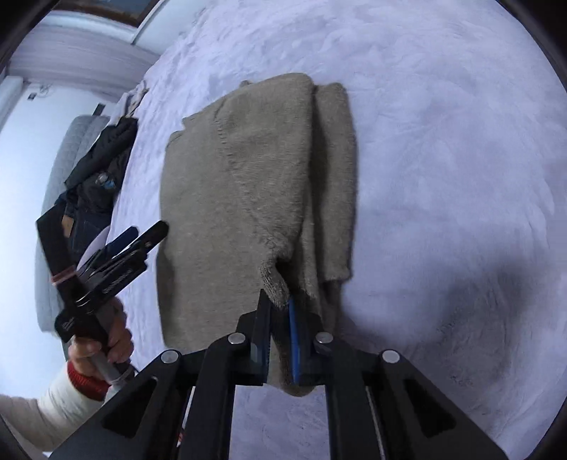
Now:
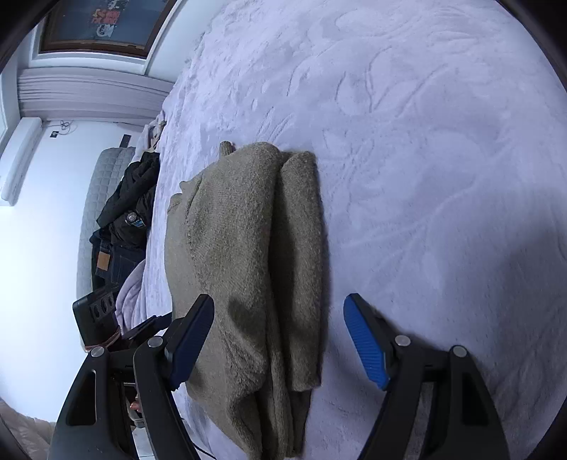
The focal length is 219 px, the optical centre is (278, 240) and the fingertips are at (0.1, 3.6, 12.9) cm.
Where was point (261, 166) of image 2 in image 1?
[303, 82]
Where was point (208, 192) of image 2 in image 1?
[242, 100]
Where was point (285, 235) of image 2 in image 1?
[320, 135]
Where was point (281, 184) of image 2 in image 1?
[319, 101]
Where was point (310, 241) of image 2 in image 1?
[347, 137]
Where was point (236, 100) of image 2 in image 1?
[262, 51]
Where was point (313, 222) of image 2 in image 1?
[348, 125]
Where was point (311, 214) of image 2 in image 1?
[347, 120]
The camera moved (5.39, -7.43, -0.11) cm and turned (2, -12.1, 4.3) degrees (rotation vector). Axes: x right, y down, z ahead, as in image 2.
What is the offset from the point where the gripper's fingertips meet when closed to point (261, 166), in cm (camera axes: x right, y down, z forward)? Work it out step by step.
Same point in image 1: (303, 82)
Lens distortion: too large to triangulate
Depth ≈ 14.6 cm
Right of the camera ≈ -1.2 cm
Down from the camera ≈ -5.2 cm
From the fingertips = (right, down, depth) - fingertips = (-1.2, -5.2, 14.6) - (0.1, 3.6, 12.9) = (-1.3, -8.8, 1.7) cm
Between the fingers? no
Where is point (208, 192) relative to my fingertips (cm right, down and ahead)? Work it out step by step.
Same point in image 1: (242, 100)
Lens distortion: too large to triangulate
Depth ≈ 18.2 cm
Right of the camera ≈ -6.1 cm
Down from the camera ≈ -4.2 cm
From the fingertips = (right, down, depth) - fingertips = (-6.1, -4.2, 18.2) - (0.1, 3.6, 12.9) = (-6.2, -7.8, 5.3) cm
Between the fingers? no
